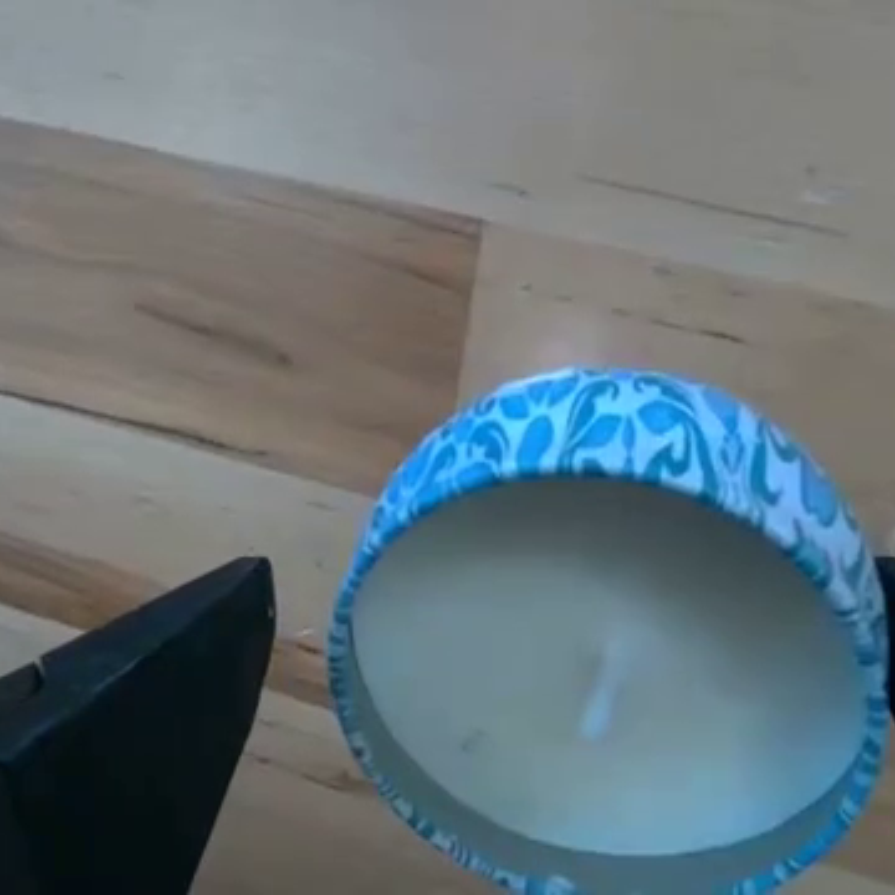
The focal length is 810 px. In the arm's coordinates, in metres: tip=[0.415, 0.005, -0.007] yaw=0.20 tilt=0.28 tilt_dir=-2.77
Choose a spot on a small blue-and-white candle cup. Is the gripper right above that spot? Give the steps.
Small blue-and-white candle cup: pixel (650, 704)
Going straight down, the gripper lands at: (585, 582)
Offset right in the picture ≈ 0.010 m
Offset up in the picture ≈ -0.021 m
Picture right, in the arm's axes = (cos(yaw), sin(yaw)) = (cos(0.20), sin(0.20)) = (0.980, 0.199)
Picture up, in the arm's axes = (-sin(yaw), cos(yaw)) = (-0.199, 0.980)
Move = offset right · picture right + offset up · picture up = 0.010 · (0.980, 0.199) + (-0.021) · (-0.199, 0.980) = (0.014, -0.019) m
Target = tip + move = (0.415, 0.005) + (0.014, -0.019) = (0.429, -0.014) m
Distance to move = √(0.014² + (-0.019)²) = 0.024 m
Lined up (within 0.02 m)? 0.024 ≥ 0.02, so no
